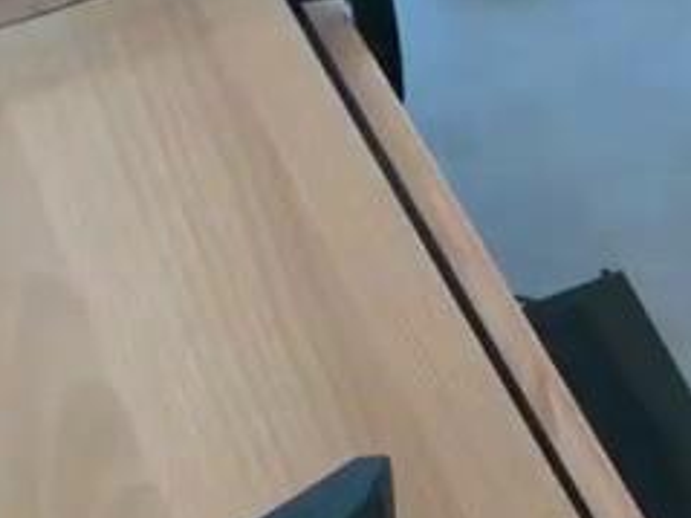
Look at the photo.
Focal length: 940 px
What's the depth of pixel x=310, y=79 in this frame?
15.5 in.

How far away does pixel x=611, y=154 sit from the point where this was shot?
62.2 in.

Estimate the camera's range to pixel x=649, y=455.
30.5 in.

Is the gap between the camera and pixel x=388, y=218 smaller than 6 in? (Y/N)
N.

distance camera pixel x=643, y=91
64.9 in.

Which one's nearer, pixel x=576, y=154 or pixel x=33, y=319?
Pixel x=33, y=319.

